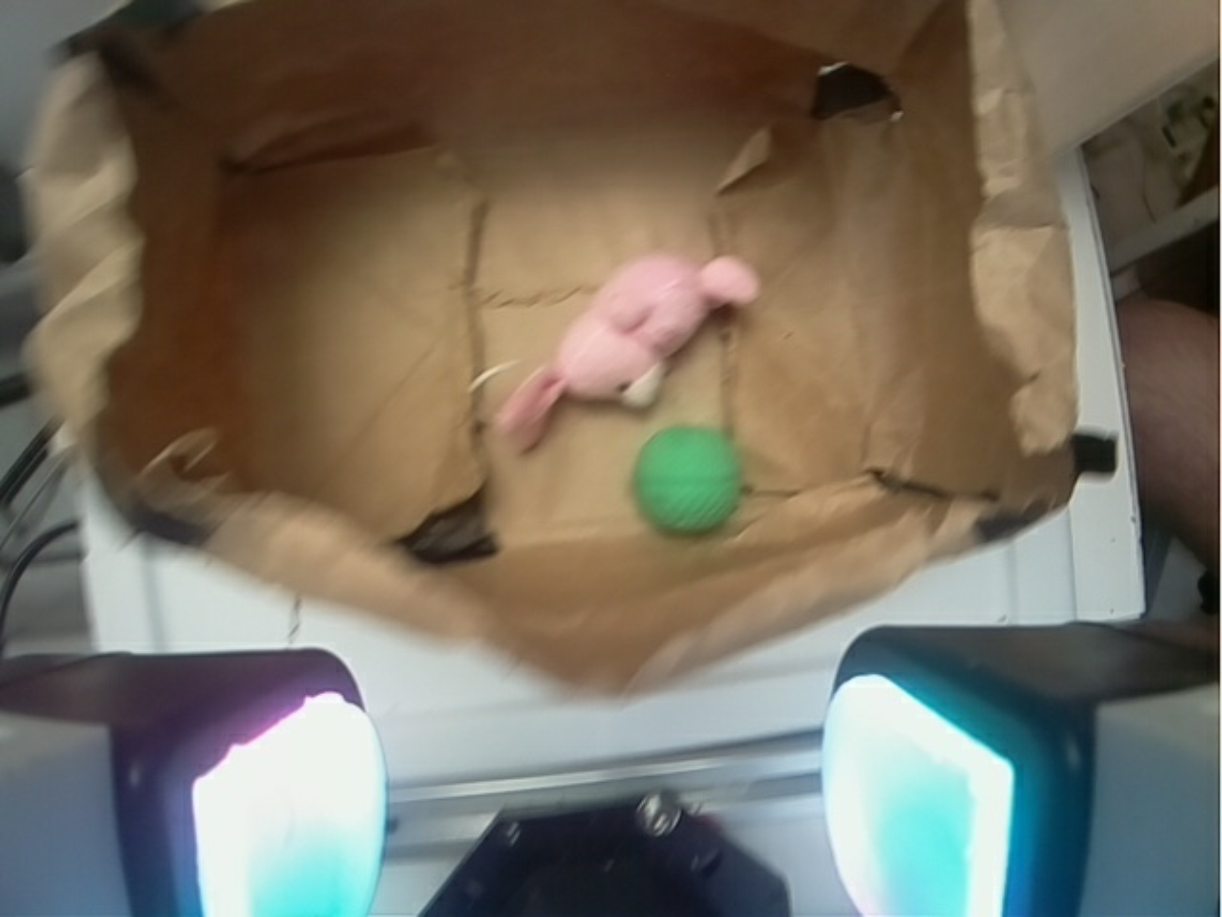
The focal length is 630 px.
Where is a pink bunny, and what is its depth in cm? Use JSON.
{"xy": [655, 300], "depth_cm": 22.1}
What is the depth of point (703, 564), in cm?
23.7
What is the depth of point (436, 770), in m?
0.249
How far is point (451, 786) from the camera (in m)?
0.248
